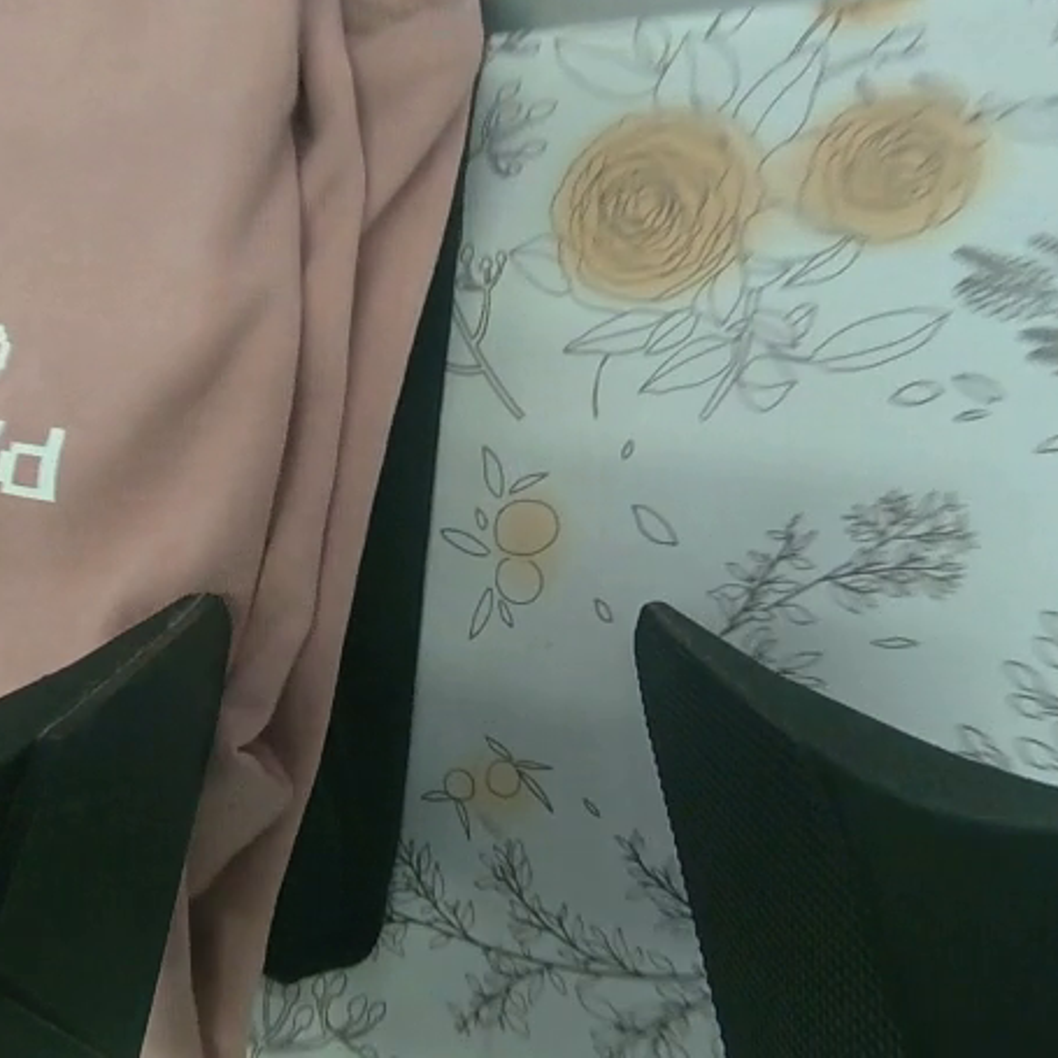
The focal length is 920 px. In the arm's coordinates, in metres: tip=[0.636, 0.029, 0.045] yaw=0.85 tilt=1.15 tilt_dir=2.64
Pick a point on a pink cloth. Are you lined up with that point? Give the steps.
Pink cloth: at (75, 231)
Going straight down, the gripper lands at: (487, 632)
Gap right in the image ≈ -0.058 m
Gap up in the image ≈ 0.071 m
Image right, in the arm's axes = (cos(yaw), sin(yaw)) = (cos(0.85), sin(0.85)) = (0.660, 0.751)
Image up, in the arm's axes = (-sin(yaw), cos(yaw)) = (-0.751, 0.660)
Move = gap right * image right + gap up * image up = -0.058 * (0.660, 0.751) + 0.071 * (-0.751, 0.660) = (-0.092, 0.003) m
Goal = tip + move = (0.636, 0.029) + (-0.092, 0.003) = (0.544, 0.032) m
Distance to move = sqrt((-0.092)^2 + 0.003^2) = 0.092 m
Lined up (within 0.02 m)? 0.092 >= 0.02, so no
